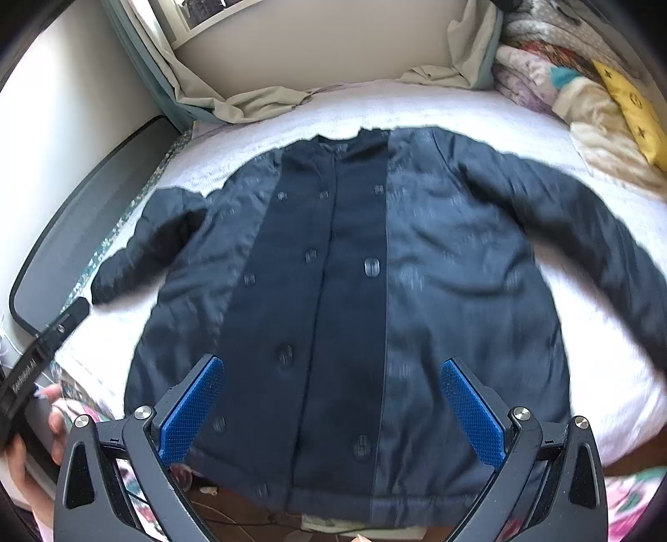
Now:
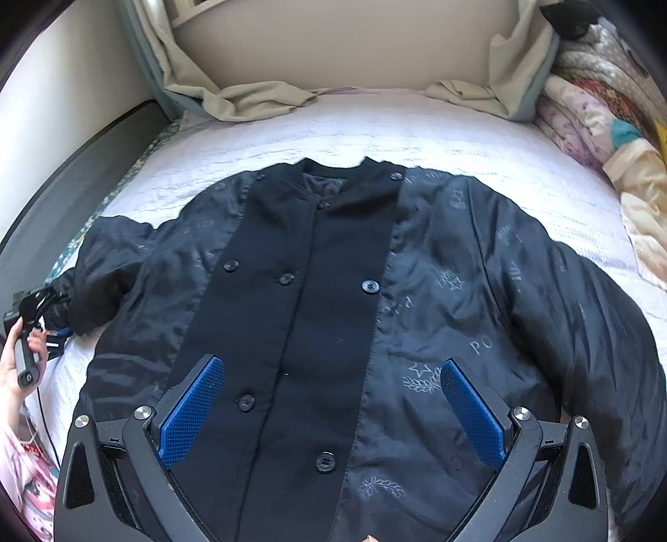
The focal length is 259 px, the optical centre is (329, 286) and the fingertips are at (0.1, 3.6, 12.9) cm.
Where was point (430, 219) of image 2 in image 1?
[410, 151]
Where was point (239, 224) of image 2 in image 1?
[279, 177]
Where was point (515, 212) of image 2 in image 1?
[467, 139]
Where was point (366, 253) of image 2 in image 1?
[372, 179]
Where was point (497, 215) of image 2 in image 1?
[454, 141]
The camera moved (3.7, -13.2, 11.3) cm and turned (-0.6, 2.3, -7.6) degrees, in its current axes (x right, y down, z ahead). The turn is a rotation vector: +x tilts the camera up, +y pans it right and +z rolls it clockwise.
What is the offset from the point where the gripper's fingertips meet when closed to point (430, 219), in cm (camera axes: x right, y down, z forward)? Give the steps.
In image 1: (410, 151)
Lens distortion: too large to triangulate
Depth ≈ 25.2 cm
Right of the camera ≈ 10.6 cm
Down from the camera ≈ -7.1 cm
Offset = (right, down, depth) − fingertips = (10.6, -7.1, 25.2) − (0.1, 3.6, 12.9) = (10.5, -10.7, 12.3) cm
If I closed now, would that point be between the fingertips? no
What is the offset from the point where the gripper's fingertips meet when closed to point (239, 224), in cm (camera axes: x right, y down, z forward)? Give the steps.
In image 1: (279, 177)
Lens distortion: too large to triangulate
Depth ≈ 31.0 cm
Right of the camera ≈ -11.6 cm
Down from the camera ≈ -7.9 cm
Offset = (right, down, depth) − fingertips = (-11.6, -7.9, 31.0) − (0.1, 3.6, 12.9) = (-11.7, -11.5, 18.1) cm
If I closed now, would that point be between the fingertips? no
